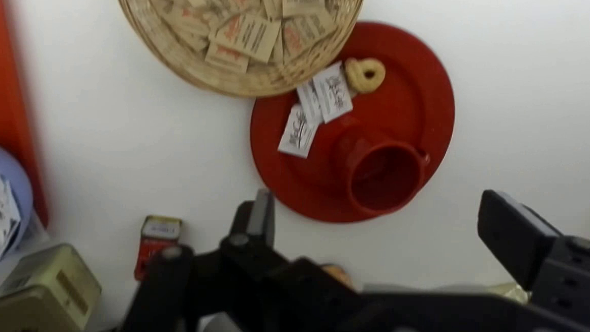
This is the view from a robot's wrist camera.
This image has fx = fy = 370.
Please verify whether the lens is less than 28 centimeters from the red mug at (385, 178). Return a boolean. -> false
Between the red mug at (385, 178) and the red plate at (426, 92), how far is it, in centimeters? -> about 12.0 centimeters
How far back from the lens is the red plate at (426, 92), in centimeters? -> about 46.3 centimeters
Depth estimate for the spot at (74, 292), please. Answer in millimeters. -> about 436 millimeters
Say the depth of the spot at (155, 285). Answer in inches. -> about 3.7 inches
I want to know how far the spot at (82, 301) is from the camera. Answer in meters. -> about 0.443 meters
